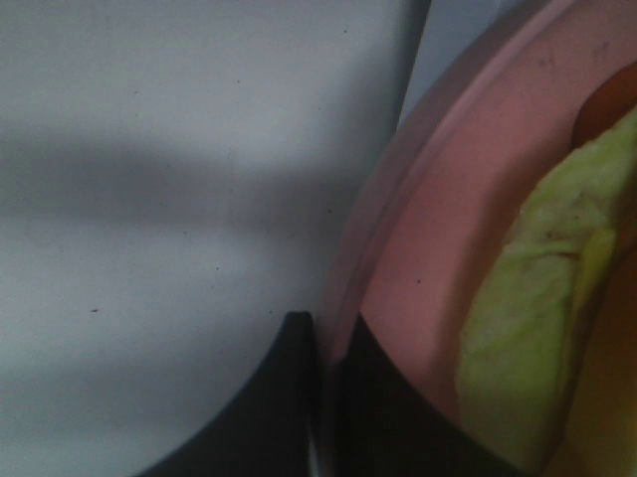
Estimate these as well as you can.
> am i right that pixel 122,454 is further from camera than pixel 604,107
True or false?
true
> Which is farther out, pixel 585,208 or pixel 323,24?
pixel 323,24
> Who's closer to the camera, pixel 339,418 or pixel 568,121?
pixel 339,418
